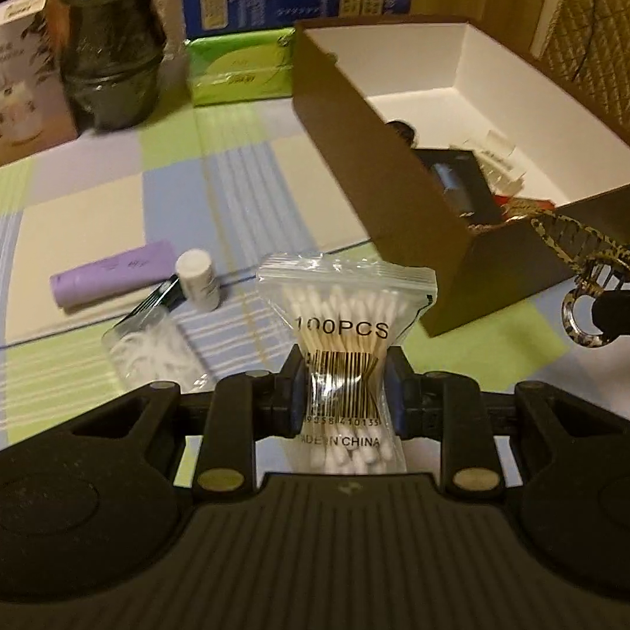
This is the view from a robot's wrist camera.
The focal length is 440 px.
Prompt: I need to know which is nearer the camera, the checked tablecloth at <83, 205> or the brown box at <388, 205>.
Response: The brown box.

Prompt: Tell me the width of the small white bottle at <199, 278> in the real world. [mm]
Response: ~28mm.

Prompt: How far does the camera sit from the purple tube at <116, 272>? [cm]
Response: ~31.6cm.

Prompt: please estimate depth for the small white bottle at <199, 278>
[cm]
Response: ~29.9cm.

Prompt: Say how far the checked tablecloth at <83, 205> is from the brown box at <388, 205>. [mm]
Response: ~305mm.

